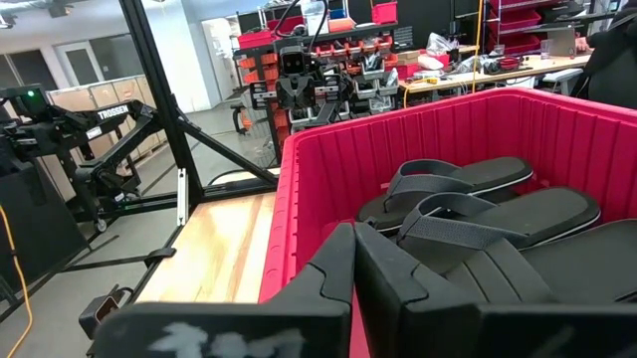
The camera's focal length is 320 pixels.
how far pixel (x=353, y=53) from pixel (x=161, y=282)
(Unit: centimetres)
Around 205.3 centimetres
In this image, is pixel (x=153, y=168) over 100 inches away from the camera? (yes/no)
Yes
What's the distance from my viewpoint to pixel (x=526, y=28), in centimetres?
Around 411.1 centimetres
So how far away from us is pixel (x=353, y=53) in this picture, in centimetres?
Around 225.4 centimetres
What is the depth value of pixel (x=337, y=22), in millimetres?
Around 2227 millimetres
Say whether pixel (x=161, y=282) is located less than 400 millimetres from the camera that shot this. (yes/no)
No
